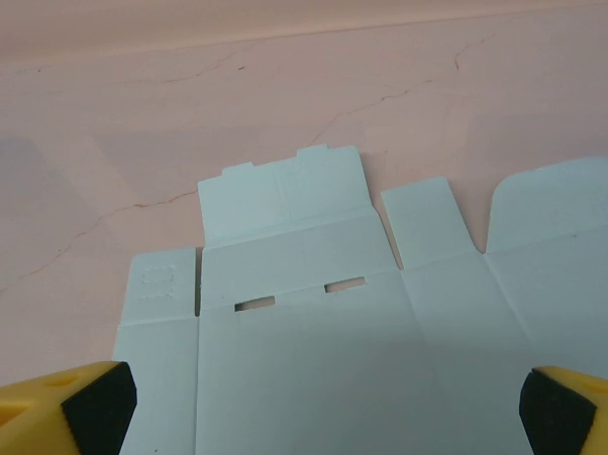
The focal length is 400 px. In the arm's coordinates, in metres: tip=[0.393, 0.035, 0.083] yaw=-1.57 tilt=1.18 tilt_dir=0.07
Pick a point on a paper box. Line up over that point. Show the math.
Paper box: at (333, 344)
Where the gripper would land: (357, 453)
Error right in the picture ≈ -0.009 m
Error up in the picture ≈ 0.044 m
Picture right, in the arm's axes = (cos(yaw), sin(yaw)) = (cos(-1.57), sin(-1.57)) = (0.001, -1.000)
Picture up, in the arm's axes = (-sin(yaw), cos(yaw)) = (1.000, 0.001)
Move = error right × picture right + error up × picture up = -0.009 × (0.001, -1.000) + 0.044 × (1.000, 0.001) = (0.044, 0.009) m
New position = tip + move = (0.393, 0.035) + (0.044, 0.009) = (0.437, 0.044) m
Length of the move = √(0.044² + 0.009²) = 0.045 m
Already lined up (within 0.02 m)? 0.045 ≥ 0.02, so no
